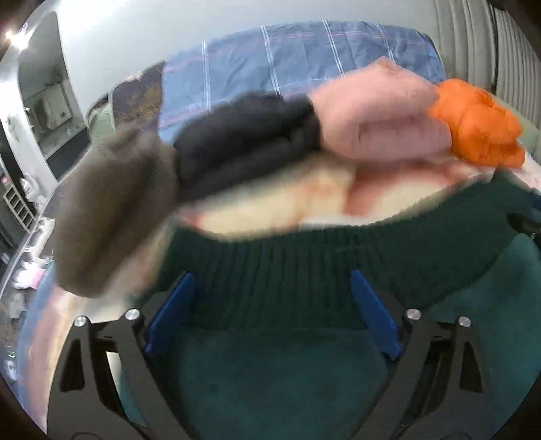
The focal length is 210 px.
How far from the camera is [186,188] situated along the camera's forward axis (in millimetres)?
251

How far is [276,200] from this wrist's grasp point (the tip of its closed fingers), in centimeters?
11.7

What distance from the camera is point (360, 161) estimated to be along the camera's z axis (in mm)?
235

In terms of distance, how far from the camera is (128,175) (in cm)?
18.8

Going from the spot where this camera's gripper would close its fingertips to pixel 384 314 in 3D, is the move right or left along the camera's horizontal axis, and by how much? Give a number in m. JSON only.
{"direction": "right", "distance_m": 0.049}

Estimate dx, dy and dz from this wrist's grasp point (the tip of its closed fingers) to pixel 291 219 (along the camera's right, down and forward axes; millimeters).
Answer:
(21, -31, 81)

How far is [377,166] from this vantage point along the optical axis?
24.3cm

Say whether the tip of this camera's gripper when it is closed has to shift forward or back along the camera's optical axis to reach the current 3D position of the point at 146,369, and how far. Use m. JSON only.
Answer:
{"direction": "back", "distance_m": 0.088}

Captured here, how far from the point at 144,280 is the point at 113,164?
0.131 meters

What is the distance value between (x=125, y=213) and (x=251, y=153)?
0.179m

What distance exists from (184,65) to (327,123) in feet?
3.218

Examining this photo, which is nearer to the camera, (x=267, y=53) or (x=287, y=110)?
(x=287, y=110)

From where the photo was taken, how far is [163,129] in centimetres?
81.1

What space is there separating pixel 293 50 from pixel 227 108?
0.781 meters

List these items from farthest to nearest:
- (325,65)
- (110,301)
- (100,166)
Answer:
(325,65), (110,301), (100,166)

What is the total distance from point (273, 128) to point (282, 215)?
0.381 feet

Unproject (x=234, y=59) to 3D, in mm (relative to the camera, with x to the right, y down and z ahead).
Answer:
(-175, -733, 764)

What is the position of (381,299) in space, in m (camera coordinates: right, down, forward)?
(0.051, 0.039, 0.081)

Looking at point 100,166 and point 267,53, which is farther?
point 267,53

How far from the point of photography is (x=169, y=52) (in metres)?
0.788

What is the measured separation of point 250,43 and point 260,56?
101mm

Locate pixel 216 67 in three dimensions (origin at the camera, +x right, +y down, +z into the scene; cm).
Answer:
(-25.9, -70.0, 77.5)

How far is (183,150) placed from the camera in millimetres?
249

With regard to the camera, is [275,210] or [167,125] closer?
[275,210]

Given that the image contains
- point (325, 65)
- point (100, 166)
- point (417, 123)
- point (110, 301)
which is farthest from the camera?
point (325, 65)

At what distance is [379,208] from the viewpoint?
0.197 metres

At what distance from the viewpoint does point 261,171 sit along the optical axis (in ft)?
0.847
